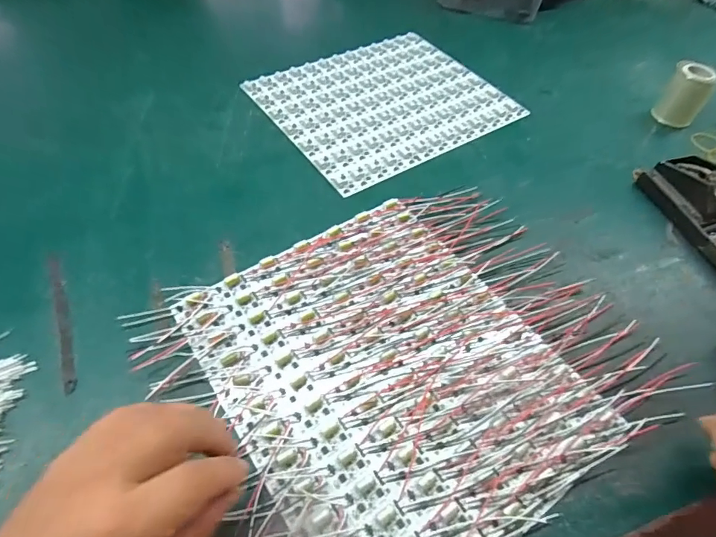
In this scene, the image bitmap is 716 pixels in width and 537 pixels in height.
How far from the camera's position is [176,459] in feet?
0.734

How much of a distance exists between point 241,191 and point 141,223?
100 mm

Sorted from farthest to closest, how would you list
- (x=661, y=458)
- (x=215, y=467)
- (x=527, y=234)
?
(x=527, y=234) > (x=661, y=458) > (x=215, y=467)

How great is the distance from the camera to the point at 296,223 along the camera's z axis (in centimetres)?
44.9

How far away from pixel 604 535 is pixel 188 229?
0.418 metres

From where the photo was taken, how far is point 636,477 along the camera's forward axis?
0.317 m

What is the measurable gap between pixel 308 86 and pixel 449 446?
485mm

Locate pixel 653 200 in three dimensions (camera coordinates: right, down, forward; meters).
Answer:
(0.327, -0.075, 0.488)

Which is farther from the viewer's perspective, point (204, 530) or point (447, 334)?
point (447, 334)

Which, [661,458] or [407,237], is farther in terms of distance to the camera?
[407,237]

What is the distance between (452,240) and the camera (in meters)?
0.440

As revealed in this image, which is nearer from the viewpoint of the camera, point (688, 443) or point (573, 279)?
point (688, 443)

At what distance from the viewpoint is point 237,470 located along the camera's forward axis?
0.241 metres

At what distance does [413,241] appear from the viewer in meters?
0.438

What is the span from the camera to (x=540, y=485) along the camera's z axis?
30.7 cm

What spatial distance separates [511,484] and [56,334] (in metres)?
0.366

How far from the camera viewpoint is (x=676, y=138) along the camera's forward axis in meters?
0.585

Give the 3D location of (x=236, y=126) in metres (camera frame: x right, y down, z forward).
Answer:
(-0.146, -0.171, 0.546)

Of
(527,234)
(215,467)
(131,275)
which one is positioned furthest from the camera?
(527,234)

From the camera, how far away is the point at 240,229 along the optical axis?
440 mm

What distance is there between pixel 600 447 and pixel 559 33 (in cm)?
73.2

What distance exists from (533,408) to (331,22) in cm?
76.4

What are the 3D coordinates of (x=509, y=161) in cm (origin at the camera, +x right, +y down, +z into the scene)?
(17.9, -12.6, 52.4)
